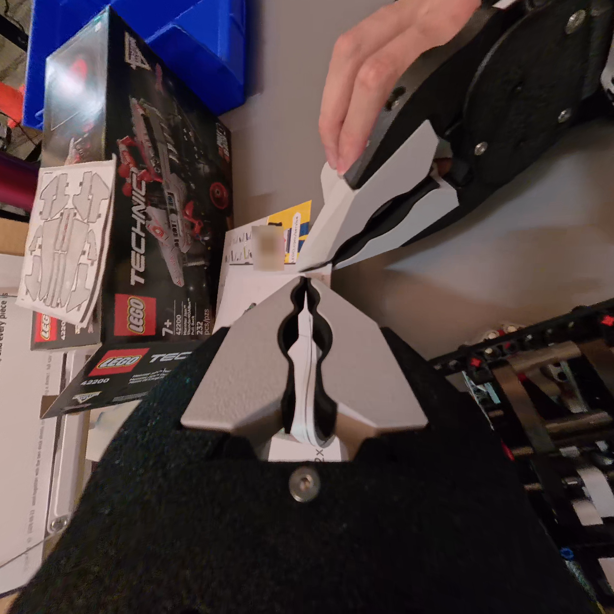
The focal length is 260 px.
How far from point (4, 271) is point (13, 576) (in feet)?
0.848

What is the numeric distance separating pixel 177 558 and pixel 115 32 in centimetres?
32.7

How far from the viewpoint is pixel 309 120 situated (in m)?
0.283

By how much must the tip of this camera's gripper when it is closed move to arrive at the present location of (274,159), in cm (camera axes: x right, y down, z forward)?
(-3.7, -15.6, 14.5)

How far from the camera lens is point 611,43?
0.101 metres

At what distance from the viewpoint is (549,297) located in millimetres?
189

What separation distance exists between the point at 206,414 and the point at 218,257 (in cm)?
23.9

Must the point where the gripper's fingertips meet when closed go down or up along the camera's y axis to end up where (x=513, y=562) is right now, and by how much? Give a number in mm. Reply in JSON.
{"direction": "down", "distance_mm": 55}

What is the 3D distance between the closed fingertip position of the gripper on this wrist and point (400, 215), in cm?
6.7

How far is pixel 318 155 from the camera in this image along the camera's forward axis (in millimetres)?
275

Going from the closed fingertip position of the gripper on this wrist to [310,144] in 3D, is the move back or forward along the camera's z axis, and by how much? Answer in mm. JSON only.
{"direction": "forward", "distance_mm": 127}

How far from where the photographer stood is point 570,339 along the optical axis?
0.356 ft

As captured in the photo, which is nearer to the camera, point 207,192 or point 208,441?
point 208,441

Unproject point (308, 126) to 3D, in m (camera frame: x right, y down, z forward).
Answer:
(0.002, -0.198, 0.283)

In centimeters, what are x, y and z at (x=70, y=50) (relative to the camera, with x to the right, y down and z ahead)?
(-19.9, -21.6, 21.7)

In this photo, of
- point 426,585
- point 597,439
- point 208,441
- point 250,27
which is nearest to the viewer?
point 426,585

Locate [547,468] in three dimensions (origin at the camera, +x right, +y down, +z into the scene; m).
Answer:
(0.112, 0.075, 0.120)

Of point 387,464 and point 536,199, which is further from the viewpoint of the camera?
point 536,199

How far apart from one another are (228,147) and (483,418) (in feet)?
1.207

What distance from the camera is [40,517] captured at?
0.746ft

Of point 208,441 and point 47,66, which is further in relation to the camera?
point 47,66

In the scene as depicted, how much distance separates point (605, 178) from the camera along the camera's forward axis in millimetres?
182

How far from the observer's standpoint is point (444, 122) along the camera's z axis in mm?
112

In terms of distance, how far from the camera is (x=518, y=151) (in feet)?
0.429

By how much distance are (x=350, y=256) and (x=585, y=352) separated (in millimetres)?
113

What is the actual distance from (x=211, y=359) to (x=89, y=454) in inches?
18.12

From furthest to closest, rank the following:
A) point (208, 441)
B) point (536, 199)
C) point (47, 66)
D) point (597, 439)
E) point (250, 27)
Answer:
1. point (250, 27)
2. point (47, 66)
3. point (536, 199)
4. point (597, 439)
5. point (208, 441)
